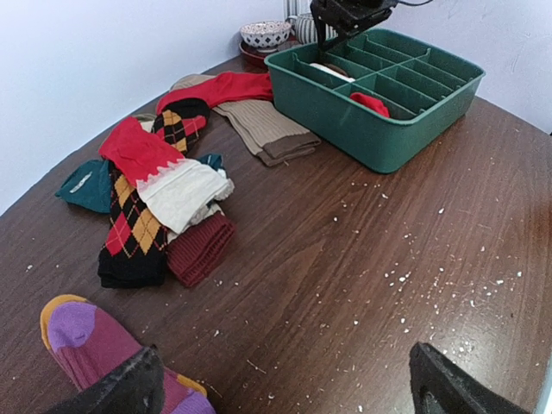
<question>Lateral offset, tool tip to the sock @ (194, 254)? Roughly is fine. Tell me briefly.</question>
<answer>Just about 9 cm to the left.</answer>
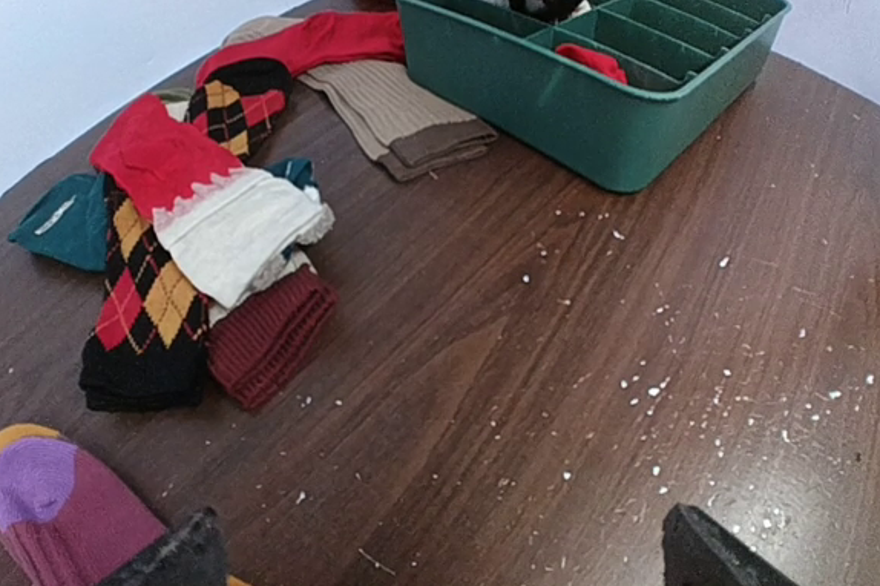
<question>Lateral offset, tool tip to the sock @ (69, 523)? Roughly is fine. Tell me briefly.</question>
<answer>Just about 18 cm to the left.</answer>
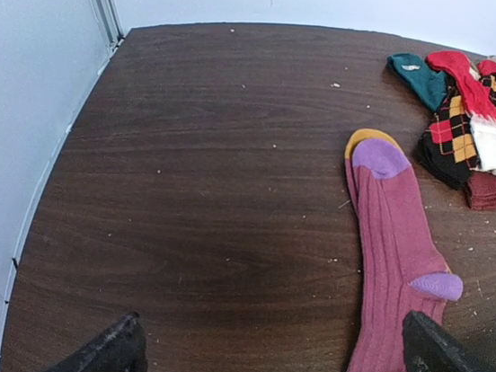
<question>Lateral offset, tool tip to the sock @ (426, 82)? Roughly is fine. Tell me briefly.</question>
<answer>Just about 23 cm to the right.</answer>
